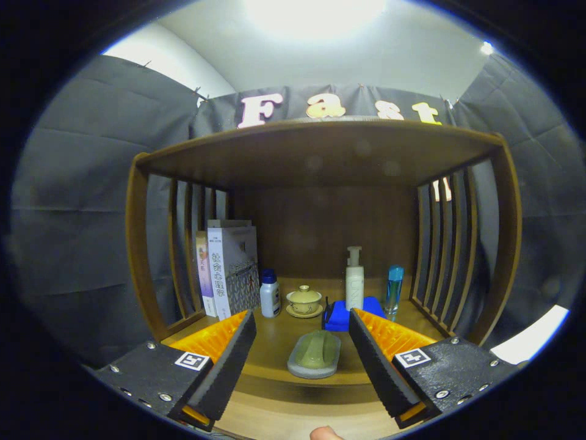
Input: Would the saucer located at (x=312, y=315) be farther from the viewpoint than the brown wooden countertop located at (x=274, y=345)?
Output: Yes
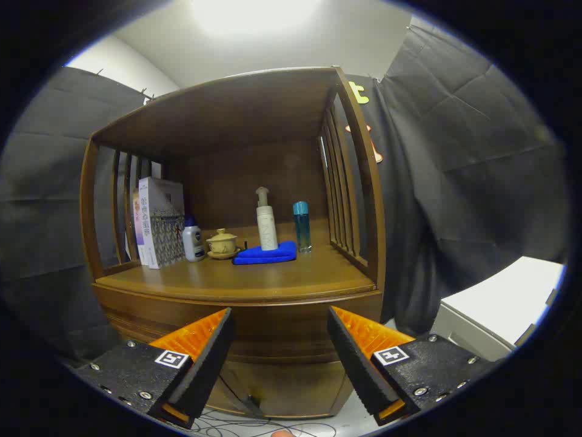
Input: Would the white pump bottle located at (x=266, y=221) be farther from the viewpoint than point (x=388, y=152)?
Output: No
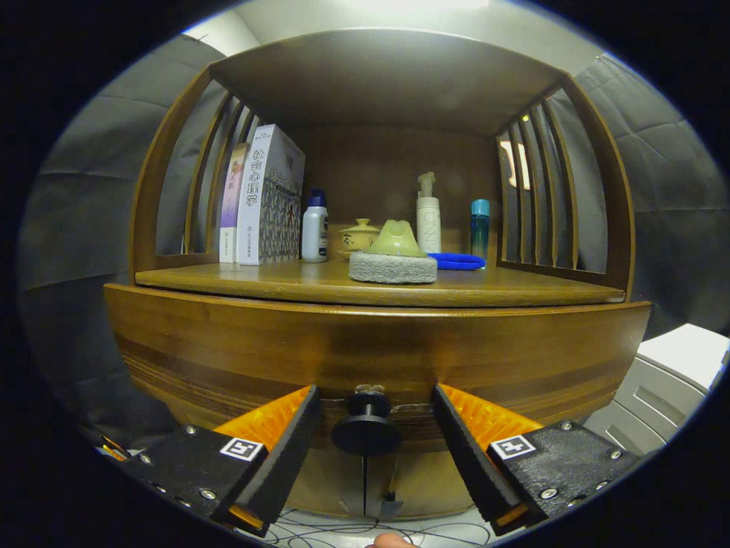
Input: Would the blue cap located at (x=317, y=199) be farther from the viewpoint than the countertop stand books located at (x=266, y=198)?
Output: Yes
